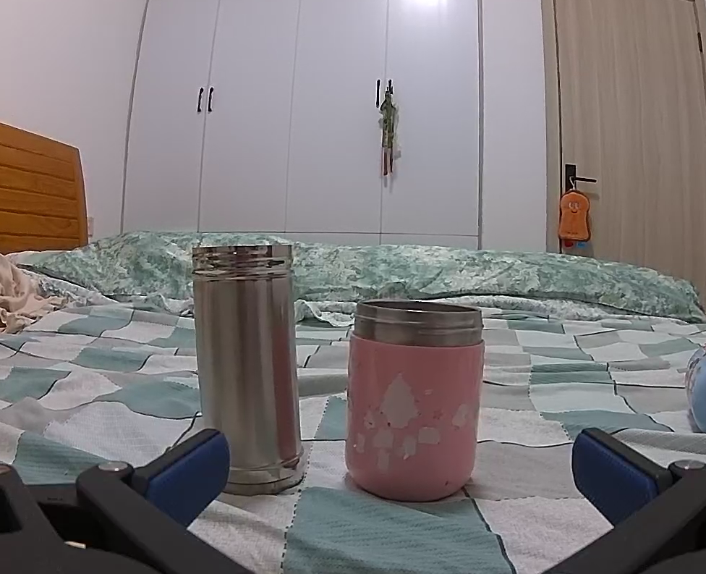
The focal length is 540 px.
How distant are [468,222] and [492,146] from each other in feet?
1.208

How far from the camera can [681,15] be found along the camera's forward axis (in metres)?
2.171

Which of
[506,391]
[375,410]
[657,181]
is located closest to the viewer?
[375,410]

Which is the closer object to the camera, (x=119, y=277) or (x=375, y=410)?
(x=375, y=410)

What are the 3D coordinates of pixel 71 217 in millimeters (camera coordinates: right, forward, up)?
(-1172, 2011, 289)

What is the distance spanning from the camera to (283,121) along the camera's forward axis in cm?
244.4

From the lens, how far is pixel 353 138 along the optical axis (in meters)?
2.403

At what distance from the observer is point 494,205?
7.666 ft

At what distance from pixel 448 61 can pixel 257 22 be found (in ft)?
3.174

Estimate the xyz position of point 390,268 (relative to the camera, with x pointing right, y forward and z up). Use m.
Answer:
(0.086, 1.245, 0.043)

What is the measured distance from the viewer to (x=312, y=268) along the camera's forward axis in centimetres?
130.8

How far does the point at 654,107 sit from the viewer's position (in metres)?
2.223

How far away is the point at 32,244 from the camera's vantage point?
1.735m

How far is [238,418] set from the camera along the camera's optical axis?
0.303 meters

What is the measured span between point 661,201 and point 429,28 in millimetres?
1378

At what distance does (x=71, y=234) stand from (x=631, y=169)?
2.485m

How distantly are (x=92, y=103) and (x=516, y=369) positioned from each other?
2.323 meters

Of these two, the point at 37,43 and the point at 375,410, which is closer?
the point at 375,410

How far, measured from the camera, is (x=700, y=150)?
2197 millimetres

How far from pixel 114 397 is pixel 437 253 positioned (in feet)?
3.092

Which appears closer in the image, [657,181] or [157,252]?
[157,252]

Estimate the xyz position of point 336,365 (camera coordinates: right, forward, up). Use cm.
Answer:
(-2.1, 69.2, -10.0)

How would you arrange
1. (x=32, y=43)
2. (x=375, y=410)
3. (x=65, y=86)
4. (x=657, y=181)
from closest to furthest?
(x=375, y=410)
(x=32, y=43)
(x=65, y=86)
(x=657, y=181)
